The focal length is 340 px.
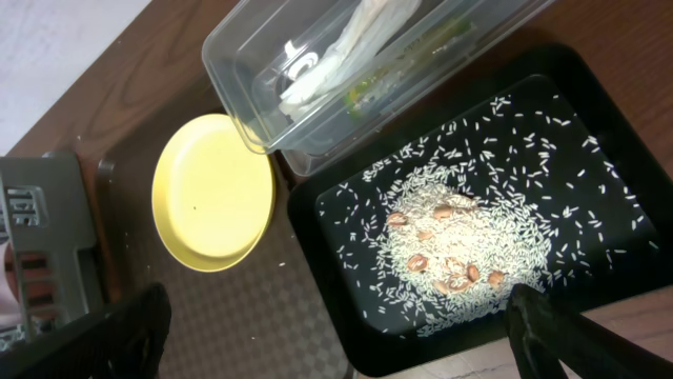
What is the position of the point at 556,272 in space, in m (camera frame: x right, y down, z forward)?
(0.178, 0.067, 0.269)

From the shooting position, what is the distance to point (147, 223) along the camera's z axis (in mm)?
468

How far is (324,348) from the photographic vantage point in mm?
348

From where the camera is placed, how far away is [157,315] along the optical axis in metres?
0.089

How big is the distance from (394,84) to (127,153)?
40.5 cm

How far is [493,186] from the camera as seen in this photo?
0.958ft

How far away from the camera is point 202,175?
1.403 feet

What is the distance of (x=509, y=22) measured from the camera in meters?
0.291

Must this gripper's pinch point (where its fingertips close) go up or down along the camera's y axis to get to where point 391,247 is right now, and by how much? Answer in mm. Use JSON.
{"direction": "down", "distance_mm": 22}

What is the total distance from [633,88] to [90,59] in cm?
69.3

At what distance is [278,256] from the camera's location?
377 mm

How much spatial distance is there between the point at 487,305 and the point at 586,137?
6.19 inches

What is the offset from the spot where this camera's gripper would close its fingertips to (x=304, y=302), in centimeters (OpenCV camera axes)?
(-3.0, 8.6, 26.5)

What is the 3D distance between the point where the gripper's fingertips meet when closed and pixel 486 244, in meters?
0.236

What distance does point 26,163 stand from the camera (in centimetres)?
48.3

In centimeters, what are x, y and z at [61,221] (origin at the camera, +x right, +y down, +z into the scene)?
(-39.2, 4.9, 48.7)

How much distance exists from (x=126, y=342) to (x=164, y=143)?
17.30 inches

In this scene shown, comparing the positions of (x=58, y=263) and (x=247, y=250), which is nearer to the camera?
(x=247, y=250)

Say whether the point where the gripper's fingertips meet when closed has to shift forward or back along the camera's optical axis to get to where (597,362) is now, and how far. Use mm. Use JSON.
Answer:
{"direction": "back", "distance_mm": 32}

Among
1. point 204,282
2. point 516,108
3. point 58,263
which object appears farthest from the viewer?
point 58,263

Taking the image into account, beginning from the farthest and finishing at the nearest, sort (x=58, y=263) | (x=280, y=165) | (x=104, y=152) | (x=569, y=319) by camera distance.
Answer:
1. (x=104, y=152)
2. (x=58, y=263)
3. (x=280, y=165)
4. (x=569, y=319)

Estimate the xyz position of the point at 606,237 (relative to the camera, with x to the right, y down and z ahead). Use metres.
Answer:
(0.208, 0.038, 0.258)

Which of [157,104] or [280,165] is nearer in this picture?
[280,165]

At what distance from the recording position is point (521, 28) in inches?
11.47

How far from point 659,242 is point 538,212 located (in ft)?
0.256

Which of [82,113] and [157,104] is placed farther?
[82,113]
